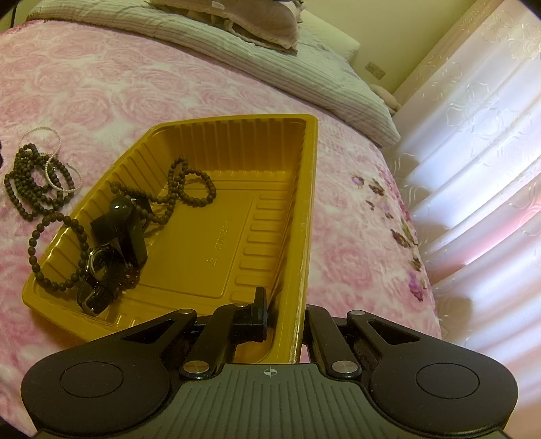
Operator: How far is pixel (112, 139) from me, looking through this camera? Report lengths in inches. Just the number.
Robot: 12
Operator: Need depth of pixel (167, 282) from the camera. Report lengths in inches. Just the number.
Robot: 8
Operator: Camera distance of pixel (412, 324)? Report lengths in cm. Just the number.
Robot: 36
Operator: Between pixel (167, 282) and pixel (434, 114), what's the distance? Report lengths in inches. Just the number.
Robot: 67
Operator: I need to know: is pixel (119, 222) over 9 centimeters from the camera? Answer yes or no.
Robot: Yes.
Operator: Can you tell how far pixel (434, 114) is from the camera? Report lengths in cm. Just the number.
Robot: 121
